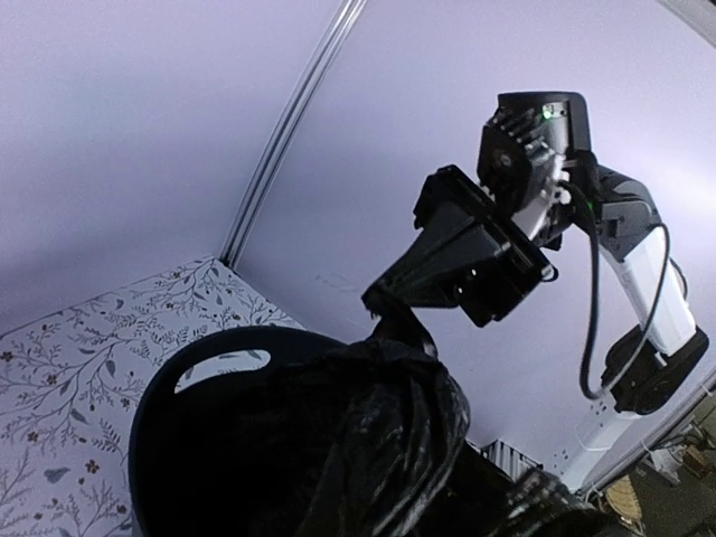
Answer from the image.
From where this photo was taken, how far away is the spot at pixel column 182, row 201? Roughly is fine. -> Depth: 61 centimeters.
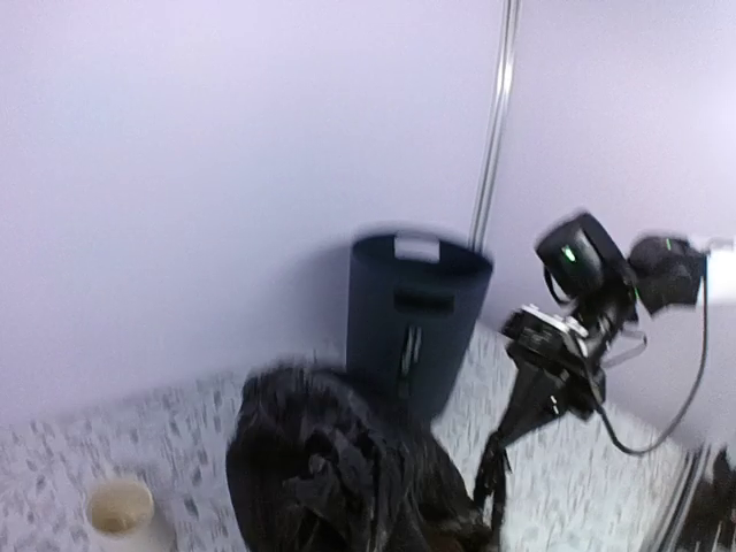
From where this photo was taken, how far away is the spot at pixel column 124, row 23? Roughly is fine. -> Depth: 36 centimeters.
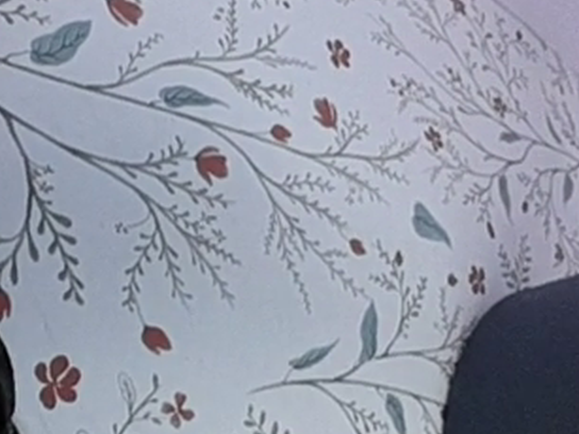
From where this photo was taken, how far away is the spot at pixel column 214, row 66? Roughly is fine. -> Depth: 27 centimeters.
